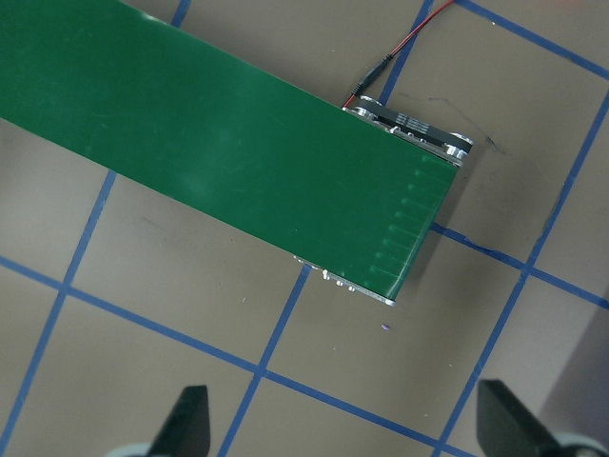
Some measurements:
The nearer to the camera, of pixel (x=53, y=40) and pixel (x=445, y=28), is pixel (x=53, y=40).
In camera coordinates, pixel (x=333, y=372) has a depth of 0.524 meters.
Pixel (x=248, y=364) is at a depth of 0.520 meters.
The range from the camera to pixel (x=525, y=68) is 0.495 meters.
